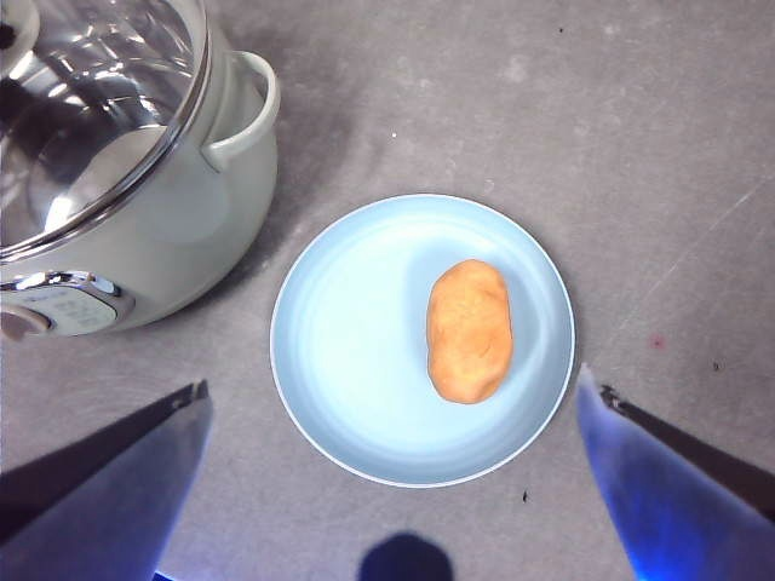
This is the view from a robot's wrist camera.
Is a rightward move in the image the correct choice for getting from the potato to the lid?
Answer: no
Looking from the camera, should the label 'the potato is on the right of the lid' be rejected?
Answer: no
